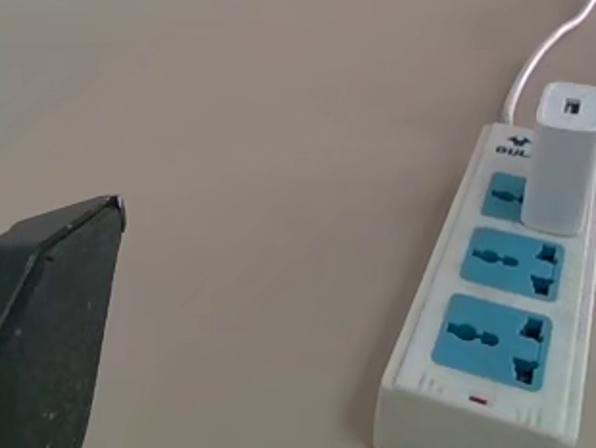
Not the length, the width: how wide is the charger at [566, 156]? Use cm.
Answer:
2.2
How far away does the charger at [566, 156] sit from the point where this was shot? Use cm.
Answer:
27.1
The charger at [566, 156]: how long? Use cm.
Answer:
5.7
